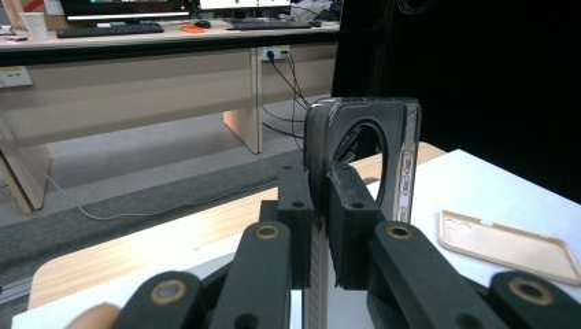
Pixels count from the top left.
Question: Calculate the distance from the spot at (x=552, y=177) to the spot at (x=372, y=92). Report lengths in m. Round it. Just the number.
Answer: 0.81

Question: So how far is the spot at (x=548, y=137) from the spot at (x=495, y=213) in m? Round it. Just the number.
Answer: 0.67

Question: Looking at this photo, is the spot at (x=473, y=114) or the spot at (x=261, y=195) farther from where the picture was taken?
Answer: spot at (x=473, y=114)

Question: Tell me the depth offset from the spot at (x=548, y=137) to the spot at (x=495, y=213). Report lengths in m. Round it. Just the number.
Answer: -0.44

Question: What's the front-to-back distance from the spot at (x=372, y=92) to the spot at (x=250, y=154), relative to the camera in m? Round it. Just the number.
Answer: 0.45

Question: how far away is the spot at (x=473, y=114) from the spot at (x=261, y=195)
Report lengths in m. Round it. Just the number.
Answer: 0.98

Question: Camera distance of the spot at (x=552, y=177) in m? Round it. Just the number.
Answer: 0.95

